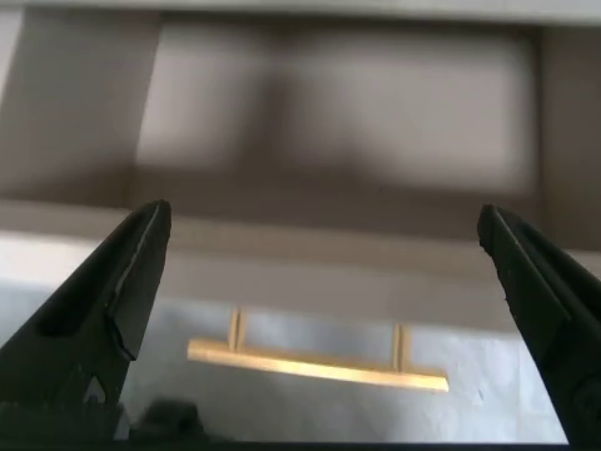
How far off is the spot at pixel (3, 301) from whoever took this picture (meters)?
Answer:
0.706 m
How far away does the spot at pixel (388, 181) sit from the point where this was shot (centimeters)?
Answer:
35.2 cm
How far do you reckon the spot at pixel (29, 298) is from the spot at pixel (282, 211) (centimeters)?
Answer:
59.3 cm
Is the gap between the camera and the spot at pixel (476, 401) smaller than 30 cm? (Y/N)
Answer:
N
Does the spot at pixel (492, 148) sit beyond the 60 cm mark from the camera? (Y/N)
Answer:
N
